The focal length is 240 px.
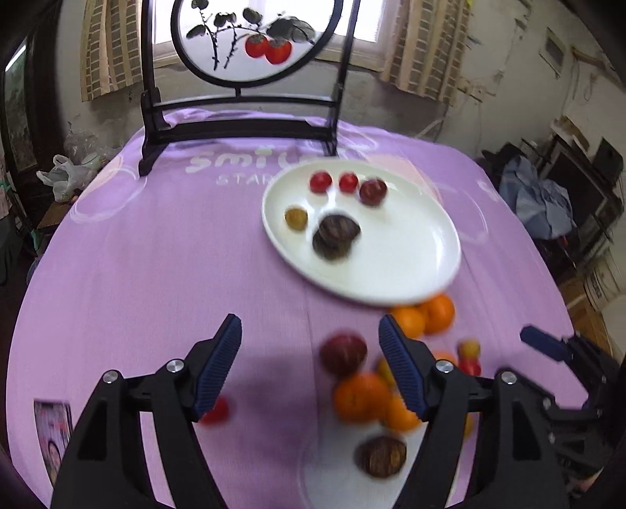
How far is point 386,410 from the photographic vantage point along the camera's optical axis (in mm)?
153

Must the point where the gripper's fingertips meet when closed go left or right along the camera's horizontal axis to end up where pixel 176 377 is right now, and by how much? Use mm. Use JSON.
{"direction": "left", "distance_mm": 45}

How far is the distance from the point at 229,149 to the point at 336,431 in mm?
442

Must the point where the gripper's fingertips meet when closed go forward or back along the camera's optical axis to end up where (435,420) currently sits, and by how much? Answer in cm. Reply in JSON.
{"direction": "back", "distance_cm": 8.2}

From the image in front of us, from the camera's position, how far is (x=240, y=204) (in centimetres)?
30.4

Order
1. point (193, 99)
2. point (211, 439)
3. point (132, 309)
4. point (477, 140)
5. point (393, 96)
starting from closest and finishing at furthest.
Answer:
point (211, 439)
point (132, 309)
point (193, 99)
point (393, 96)
point (477, 140)

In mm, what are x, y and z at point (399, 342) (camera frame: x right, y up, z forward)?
(37, -35, 91)

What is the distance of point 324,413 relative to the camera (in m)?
0.169

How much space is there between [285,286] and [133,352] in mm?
170

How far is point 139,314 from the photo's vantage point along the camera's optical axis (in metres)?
0.194

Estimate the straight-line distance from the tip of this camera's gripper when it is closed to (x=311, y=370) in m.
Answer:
0.088

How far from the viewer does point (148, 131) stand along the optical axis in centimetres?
32.2

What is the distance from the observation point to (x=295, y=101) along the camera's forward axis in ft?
1.130

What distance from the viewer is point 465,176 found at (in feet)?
1.459

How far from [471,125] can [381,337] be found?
1339mm

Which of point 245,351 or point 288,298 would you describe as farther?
point 288,298

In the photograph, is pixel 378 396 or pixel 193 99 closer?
pixel 378 396

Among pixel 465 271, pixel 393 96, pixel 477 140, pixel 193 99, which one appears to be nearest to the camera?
pixel 465 271

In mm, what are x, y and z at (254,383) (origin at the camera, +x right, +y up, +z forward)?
(-46, -105, 178)

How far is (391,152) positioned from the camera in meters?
0.444

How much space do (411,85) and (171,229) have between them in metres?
0.856

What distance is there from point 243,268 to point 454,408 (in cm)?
22.9

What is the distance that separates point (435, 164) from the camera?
45.1cm

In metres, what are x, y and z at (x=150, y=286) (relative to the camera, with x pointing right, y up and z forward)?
(-0.169, -0.031, 0.214)

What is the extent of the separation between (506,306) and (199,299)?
1.285 ft

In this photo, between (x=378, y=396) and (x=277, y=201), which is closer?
(x=378, y=396)

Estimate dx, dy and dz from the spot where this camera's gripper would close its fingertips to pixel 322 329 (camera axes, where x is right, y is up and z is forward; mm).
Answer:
(13, -32, 86)
